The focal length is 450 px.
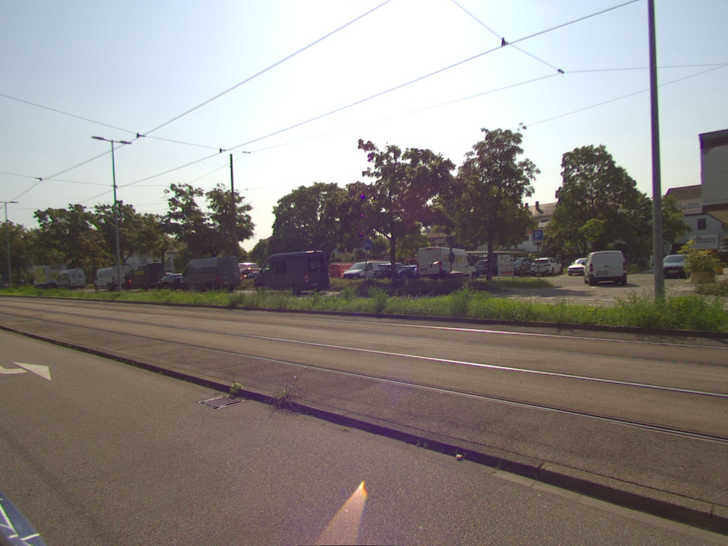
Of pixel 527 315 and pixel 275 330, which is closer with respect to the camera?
pixel 527 315

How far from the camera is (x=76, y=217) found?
63.5 m

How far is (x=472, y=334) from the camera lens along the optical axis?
10.2 metres

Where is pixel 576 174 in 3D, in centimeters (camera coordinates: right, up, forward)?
(2302, 1044, 4982)

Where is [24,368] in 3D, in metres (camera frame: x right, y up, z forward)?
(-6.46, -1.76, 8.49)

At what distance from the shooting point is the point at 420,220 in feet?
86.2

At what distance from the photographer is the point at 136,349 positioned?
32.8 ft

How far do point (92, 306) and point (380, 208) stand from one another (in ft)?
60.6

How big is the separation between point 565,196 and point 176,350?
1915 inches

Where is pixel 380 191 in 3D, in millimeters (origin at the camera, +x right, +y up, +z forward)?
(988, 4884, 27984)

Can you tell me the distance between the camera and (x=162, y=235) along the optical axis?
38.1 meters

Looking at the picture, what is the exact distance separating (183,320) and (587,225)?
44.7 m

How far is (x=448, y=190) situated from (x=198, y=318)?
15.3 m

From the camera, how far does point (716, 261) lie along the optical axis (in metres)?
21.5

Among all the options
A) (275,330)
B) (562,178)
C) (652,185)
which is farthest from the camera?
(562,178)

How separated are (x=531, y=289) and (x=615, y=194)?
28.6 m

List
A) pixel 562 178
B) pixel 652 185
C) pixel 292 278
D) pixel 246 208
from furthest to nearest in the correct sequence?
1. pixel 562 178
2. pixel 246 208
3. pixel 292 278
4. pixel 652 185

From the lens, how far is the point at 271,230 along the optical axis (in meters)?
67.0

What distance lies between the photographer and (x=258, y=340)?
10.6 metres

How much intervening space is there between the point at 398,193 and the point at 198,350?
738 inches

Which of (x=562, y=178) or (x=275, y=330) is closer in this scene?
(x=275, y=330)

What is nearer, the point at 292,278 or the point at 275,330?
the point at 275,330

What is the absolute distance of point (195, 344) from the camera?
10.6m
